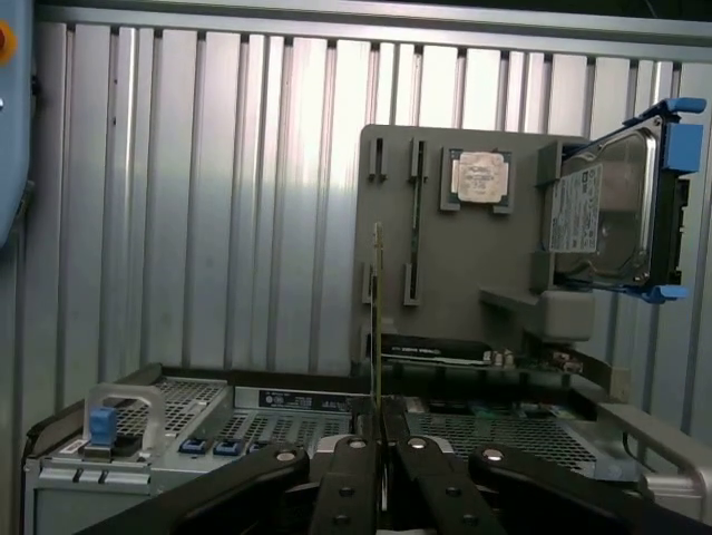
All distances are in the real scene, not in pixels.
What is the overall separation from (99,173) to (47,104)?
0.077 metres

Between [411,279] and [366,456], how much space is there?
11.40 inches

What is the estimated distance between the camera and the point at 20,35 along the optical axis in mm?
366

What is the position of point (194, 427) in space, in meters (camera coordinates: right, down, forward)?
(-0.110, 0.109, 0.295)

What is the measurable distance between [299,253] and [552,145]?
9.41 inches

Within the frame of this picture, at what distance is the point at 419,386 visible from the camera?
1.313 feet

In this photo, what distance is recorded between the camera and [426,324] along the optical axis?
0.396m

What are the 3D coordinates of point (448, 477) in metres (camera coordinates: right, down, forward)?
(0.019, 0.044, 0.091)

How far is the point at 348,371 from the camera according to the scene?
404 millimetres

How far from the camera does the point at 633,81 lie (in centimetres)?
40.8

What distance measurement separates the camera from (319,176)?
1.328 ft

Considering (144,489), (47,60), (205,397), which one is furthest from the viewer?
(47,60)

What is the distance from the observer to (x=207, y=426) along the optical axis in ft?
1.029

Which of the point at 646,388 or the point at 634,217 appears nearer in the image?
the point at 634,217

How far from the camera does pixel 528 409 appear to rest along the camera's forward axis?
1.226 feet

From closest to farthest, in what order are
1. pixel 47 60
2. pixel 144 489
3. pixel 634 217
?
pixel 144 489, pixel 634 217, pixel 47 60

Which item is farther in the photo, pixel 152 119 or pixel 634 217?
pixel 152 119

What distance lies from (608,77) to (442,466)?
0.435m

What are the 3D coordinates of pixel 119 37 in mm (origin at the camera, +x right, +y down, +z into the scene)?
(-219, -213, 404)

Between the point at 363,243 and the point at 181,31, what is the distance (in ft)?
0.848

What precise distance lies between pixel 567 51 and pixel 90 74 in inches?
17.41

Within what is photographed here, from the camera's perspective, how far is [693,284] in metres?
0.411
